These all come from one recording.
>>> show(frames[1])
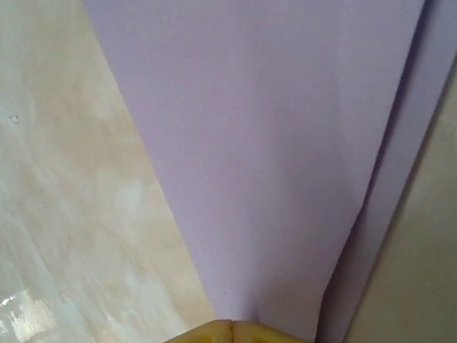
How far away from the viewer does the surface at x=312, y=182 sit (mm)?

About 76 mm.

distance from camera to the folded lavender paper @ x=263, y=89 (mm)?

Roughly 79 mm.

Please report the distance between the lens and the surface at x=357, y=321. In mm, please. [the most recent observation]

It's about 76 mm away.

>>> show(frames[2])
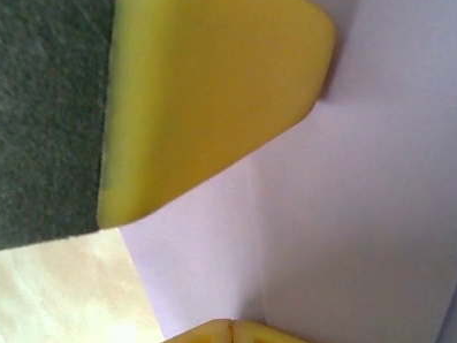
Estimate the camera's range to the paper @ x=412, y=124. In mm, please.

Roughly 66 mm from the viewpoint.

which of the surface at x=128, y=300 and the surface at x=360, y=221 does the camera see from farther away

The farther one is the surface at x=128, y=300.

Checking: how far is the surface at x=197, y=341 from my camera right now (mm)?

About 81 mm from the camera.

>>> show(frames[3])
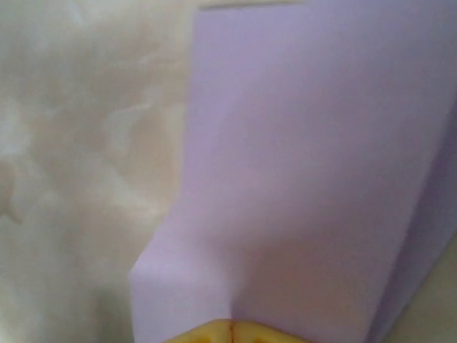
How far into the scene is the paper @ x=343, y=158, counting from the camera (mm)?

The depth is 77 mm.

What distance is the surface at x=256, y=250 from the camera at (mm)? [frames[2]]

The camera is 88 mm from the surface at x=256, y=250.

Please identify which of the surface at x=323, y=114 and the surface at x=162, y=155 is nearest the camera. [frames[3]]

That's the surface at x=323, y=114.

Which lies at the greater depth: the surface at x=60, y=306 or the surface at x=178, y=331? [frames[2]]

The farther one is the surface at x=60, y=306.

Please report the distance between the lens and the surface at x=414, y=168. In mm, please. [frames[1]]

It's 63 mm away.

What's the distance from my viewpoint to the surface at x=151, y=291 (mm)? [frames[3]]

I'd say 111 mm.

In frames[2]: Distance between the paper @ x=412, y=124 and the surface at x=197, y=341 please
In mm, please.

I'd say 52 mm.

